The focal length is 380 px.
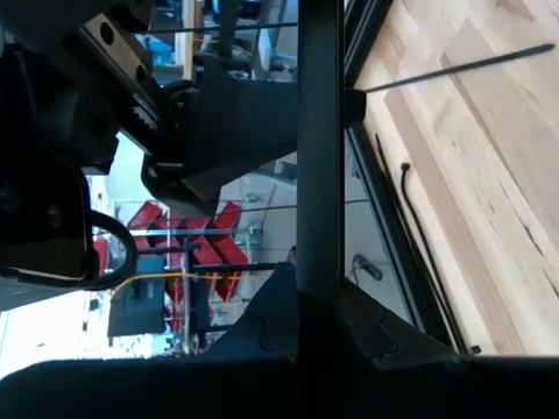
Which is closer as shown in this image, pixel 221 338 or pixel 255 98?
pixel 221 338

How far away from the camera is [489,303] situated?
0.300 meters

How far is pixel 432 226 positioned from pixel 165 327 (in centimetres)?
221.3

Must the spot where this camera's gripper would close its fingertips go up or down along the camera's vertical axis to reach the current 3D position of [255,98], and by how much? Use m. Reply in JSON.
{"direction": "up", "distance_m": 0.065}

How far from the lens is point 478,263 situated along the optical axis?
31.2 centimetres

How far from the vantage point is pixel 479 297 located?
0.310 metres

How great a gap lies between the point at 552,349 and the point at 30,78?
0.320 metres

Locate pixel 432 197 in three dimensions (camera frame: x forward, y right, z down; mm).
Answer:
(367, 150, -12)

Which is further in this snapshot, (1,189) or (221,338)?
(1,189)

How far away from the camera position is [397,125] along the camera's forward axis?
424mm

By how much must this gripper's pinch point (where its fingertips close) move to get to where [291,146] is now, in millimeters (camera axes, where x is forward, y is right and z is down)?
(36, -6, -45)

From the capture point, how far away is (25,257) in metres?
0.107

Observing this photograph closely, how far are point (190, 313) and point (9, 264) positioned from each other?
2.466 meters

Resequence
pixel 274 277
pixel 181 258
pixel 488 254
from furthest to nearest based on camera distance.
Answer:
pixel 181 258, pixel 488 254, pixel 274 277

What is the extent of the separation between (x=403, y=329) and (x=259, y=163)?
0.101 meters

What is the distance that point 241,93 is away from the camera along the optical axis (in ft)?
0.514

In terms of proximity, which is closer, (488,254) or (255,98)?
(255,98)

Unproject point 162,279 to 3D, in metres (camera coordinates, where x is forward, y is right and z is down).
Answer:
(2.415, -0.752, 0.452)

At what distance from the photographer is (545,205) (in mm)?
254

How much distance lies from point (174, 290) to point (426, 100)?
235.9 centimetres

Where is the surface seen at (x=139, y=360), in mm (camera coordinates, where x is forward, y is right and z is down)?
(35, -13, 14)

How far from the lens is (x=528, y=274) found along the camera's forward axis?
267 mm

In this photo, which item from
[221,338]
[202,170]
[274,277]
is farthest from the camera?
[202,170]

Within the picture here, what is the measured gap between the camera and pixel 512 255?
28.0 centimetres

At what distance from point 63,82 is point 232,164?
0.063 meters

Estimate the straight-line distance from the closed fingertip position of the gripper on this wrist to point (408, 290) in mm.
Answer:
296

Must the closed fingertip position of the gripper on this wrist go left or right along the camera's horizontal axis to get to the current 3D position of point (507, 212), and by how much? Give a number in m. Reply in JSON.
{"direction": "right", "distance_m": 0.163}
